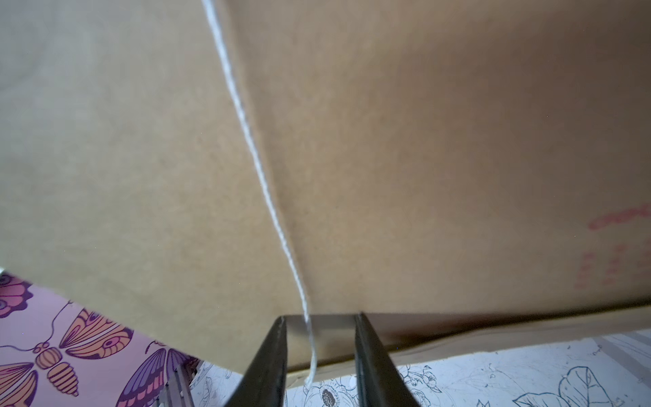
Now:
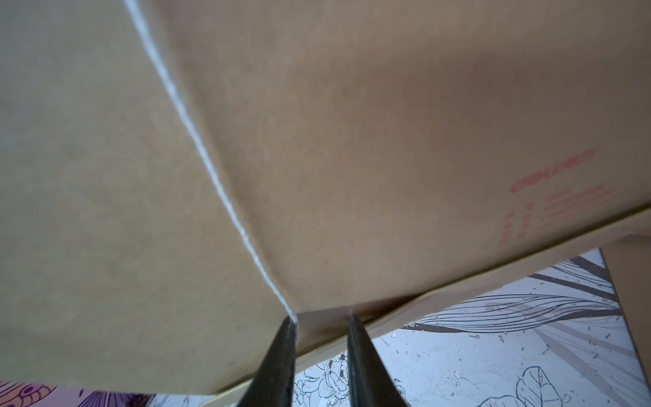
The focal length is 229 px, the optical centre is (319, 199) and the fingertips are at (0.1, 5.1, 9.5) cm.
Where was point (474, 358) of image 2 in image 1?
[512, 353]
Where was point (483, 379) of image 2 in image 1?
[521, 374]
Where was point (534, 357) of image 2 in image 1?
[582, 357]
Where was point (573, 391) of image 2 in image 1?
[627, 396]
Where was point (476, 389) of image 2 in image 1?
[512, 383]
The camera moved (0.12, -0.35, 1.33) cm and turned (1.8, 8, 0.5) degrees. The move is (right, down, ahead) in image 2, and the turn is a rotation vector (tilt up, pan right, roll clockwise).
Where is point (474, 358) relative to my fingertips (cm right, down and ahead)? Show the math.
Match in image 1: (512, 353)
Lens distortion: small
With the camera's turn undone = (512, 353) rotated by (-1.8, -8, -0.5) degrees = (467, 346)
Parallax in y = 346 - 358 = -12 px
Pixels from centre = 346 - 199 = 147 px
Depth = (focal length · move down - pixels from centre · move ahead) / parallax = (229 · (-0.35) - 147 · 1.33) / (-12) = (-80.15 - 195.51) / (-12) = -275.66 / (-12) = 23.0 cm
Right of the camera ≈ 15.6 cm
Down from the camera ≈ 15.0 cm
From the fingertips = (right, down, depth) - fingertips = (15.6, 15.0, 23.0) - (0.1, 5.1, 9.5) = (15.5, 9.9, 13.5) cm
Would the fingertips close on that exact spot? no
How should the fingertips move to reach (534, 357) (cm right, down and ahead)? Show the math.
Match in image 1: (582, 357)
Lens distortion: small
With the camera's turn undone = (582, 357) rotated by (-1.8, -8, -0.5) degrees = (523, 344)
Parallax in y = 344 - 357 = -13 px
Pixels from centre = 344 - 199 = 145 px
Depth = (focal length · move down - pixels from centre · move ahead) / parallax = (229 · (-0.35) - 145 · 1.33) / (-13) = (-80.15 - 192.85) / (-13) = -273 / (-13) = 21.0 cm
Right of the camera ≈ 19.8 cm
Down from the camera ≈ 13.5 cm
From the fingertips = (right, down, depth) - fingertips = (19.8, 13.5, 21.0) - (0.1, 5.1, 9.5) = (19.7, 8.4, 11.5) cm
Would the fingertips close on that exact spot? no
